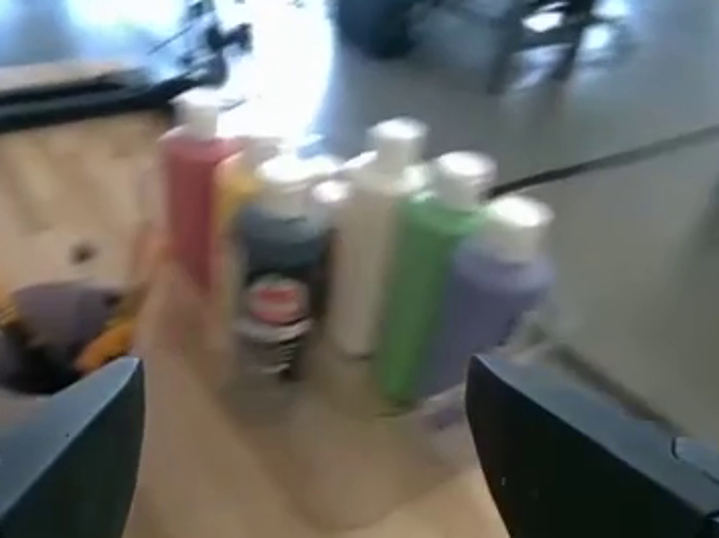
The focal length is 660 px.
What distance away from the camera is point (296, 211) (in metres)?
0.336

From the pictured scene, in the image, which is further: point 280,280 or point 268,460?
point 268,460

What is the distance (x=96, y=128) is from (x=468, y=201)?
19.60 inches

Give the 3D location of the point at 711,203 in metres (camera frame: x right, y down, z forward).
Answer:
(1.332, -0.250, 2.744)

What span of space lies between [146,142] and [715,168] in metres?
2.890

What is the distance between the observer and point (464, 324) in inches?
13.80

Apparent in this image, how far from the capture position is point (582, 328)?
1.983 metres

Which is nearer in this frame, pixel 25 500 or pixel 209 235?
pixel 25 500

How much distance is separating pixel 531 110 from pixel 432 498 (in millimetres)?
3102

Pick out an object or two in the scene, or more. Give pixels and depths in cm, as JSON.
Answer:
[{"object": "cup", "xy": [53, 332], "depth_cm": 29.5}]

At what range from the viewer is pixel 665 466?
7.4cm

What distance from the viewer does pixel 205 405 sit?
41.5 cm

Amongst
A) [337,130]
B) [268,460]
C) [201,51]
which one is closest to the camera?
[268,460]

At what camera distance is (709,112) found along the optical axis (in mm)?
3531

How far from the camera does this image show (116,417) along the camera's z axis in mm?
84

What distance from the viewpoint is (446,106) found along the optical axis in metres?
3.157

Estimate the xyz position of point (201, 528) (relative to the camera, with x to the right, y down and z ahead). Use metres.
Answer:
(-0.086, 0.141, 0.345)

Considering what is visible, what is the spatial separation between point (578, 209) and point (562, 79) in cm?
137.8
